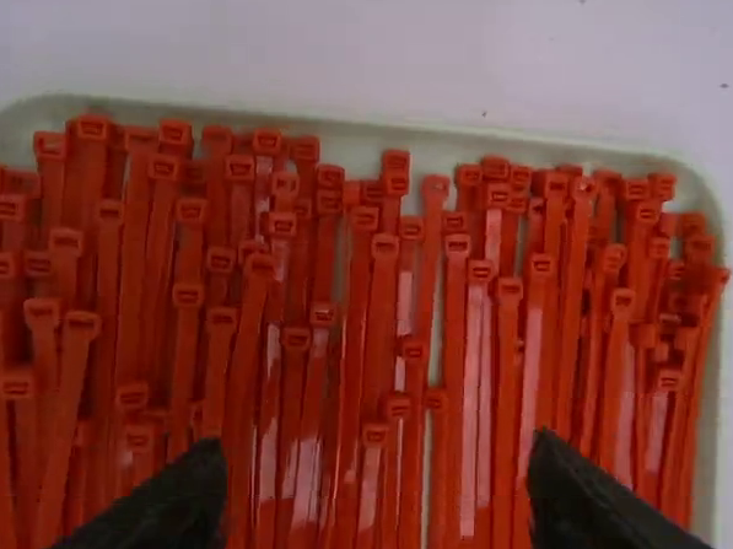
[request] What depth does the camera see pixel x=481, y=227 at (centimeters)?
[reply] about 17 cm
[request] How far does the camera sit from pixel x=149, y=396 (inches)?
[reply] about 6 in
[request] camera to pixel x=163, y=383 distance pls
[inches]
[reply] about 6 in
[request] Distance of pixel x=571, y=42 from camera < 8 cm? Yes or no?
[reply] no
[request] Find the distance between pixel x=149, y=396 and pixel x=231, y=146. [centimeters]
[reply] about 8 cm
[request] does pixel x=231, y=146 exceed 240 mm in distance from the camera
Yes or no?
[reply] no
